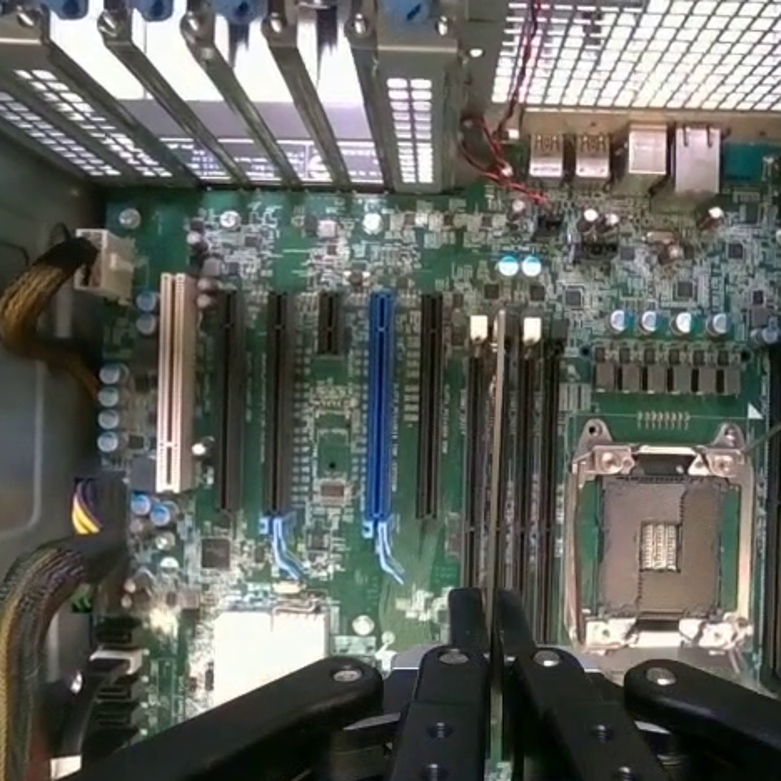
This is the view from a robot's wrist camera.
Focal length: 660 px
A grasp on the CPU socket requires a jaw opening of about 76 millimeters.
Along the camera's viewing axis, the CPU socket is 269 millimeters out.
